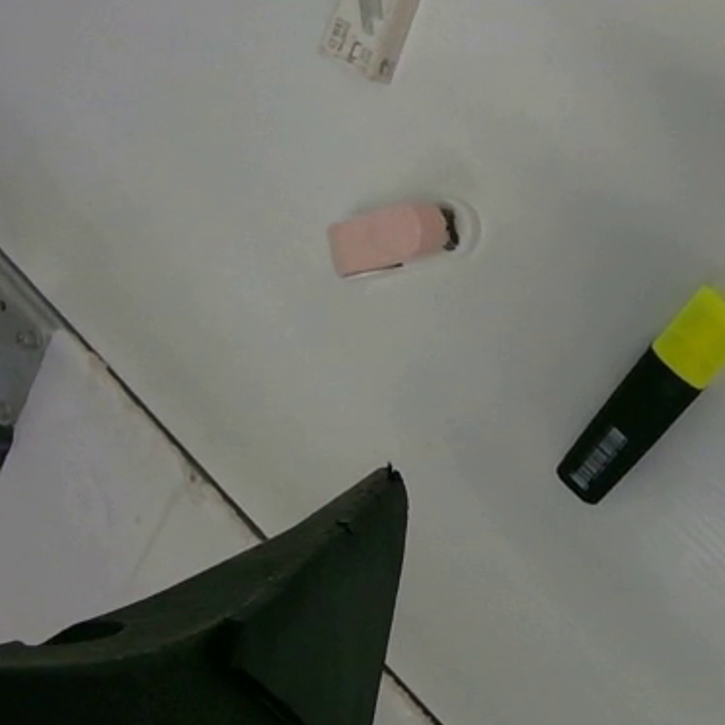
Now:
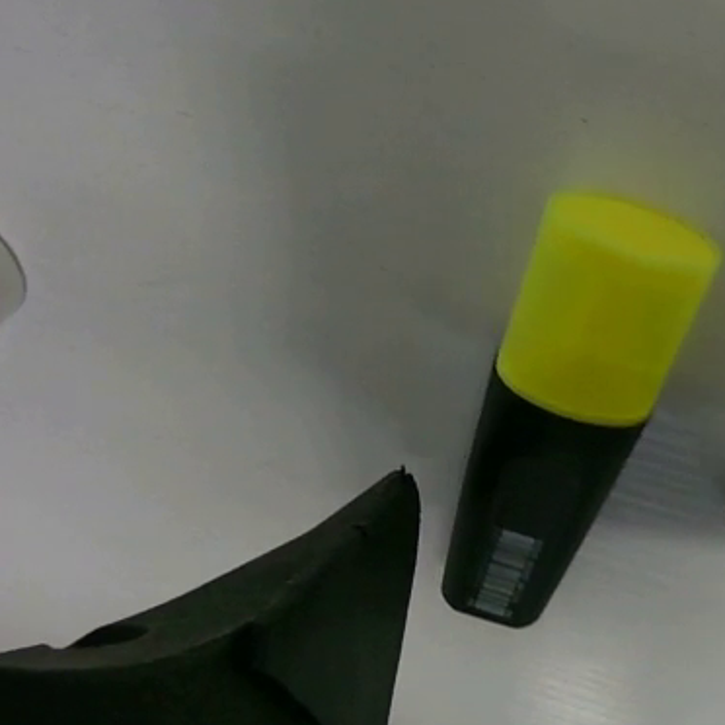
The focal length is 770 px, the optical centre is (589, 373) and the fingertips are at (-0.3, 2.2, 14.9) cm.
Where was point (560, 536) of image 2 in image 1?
[639, 442]
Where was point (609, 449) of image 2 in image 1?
[682, 396]
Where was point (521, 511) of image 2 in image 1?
[628, 417]
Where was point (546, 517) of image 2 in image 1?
[639, 426]
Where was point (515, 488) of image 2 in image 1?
[633, 403]
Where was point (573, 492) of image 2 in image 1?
[657, 414]
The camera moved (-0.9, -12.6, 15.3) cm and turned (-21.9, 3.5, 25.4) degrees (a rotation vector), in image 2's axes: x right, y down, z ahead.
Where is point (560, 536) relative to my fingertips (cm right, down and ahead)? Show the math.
Same point in image 1: (639, 442)
Lens distortion: small
Corrected for the turn = (639, 442) rotated by (21.9, -3.5, -25.4) degrees = (553, 132)
Shift in y = 132 − 536 = -404 px
Pixels from centre = 132 − 373 = -241 px
Depth = (focal length × move down − pixels from centre × move ahead) ÷ shift = (770 × (-12.6) − (-241) × 15.3) ÷ (-404) = (-9702 − (-3687.3)) ÷ (-404) = -6014.7 ÷ (-404) = 14.9 cm
Right of the camera = (x − centre x) × depth ÷ focal length = (560 − 589) × 14.9 ÷ 770 = -0.6 cm
Down from the camera = (y − centre y) × depth ÷ focal length = (536 − 373) × 14.9 ÷ 770 = 3.2 cm
From the fingertips = (right, down, depth) − fingertips = (-0.6, 3.2, 14.9) − (-0.3, 2.2, 14.9) = (-0.3, 1.0, 0.0) cm
Between the fingers? yes
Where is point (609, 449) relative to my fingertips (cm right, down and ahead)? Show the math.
Same point in image 1: (682, 396)
Lens distortion: small
Corrected for the turn = (682, 396) rotated by (21.9, -3.5, -25.4) degrees = (574, 65)
Shift in y = 65 − 449 = -384 px
Pixels from centre = 65 − 373 = -308 px
Depth = (focal length × move down − pixels from centre × move ahead) ÷ shift = (770 × (-12.6) − (-308) × 15.3) ÷ (-384) = (-9702 − (-4712.4)) ÷ (-384) = -4989.6 ÷ (-384) = 13.0 cm
Right of the camera = (x − centre x) × depth ÷ focal length = (609 − 589) × 13.0 ÷ 770 = 0.3 cm
Down from the camera = (y − centre y) × depth ÷ focal length = (449 − 373) × 13.0 ÷ 770 = 1.3 cm
From the fingertips = (right, down, depth) − fingertips = (0.3, 1.3, 13.0) − (-0.3, 2.2, 14.9) = (0.6, -0.9, -1.9) cm
Between the fingers? no
